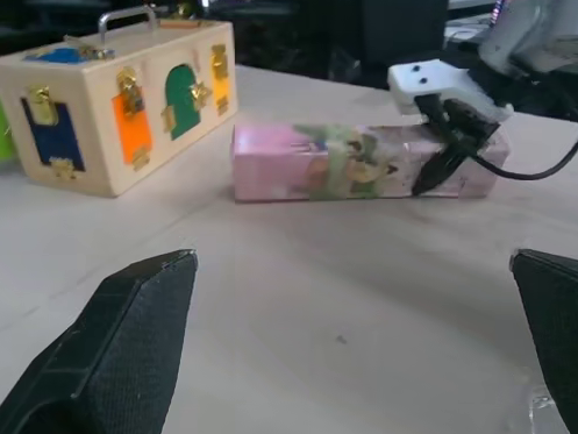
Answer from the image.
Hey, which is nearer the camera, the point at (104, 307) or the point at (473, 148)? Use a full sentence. Measured from the camera, the closer of the point at (104, 307) and the point at (473, 148) is the point at (104, 307).
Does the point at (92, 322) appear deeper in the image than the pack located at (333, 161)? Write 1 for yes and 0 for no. 0
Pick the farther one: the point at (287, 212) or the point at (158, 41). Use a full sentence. Of the point at (287, 212) and the point at (158, 41), the camera is farther from the point at (158, 41).
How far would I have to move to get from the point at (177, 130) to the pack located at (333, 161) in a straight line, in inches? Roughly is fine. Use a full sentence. The Euclidean distance from the point at (177, 130) to the pack located at (333, 161) measures 8 inches.
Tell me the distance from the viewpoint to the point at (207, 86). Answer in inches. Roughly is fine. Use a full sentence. The picture puts the point at (207, 86) at a depth of 23 inches.
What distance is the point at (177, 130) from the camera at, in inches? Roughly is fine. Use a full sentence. The camera sees the point at (177, 130) at a depth of 21 inches.
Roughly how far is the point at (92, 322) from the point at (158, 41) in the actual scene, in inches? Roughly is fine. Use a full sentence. As the crow flies, the point at (92, 322) to the point at (158, 41) is 19 inches.
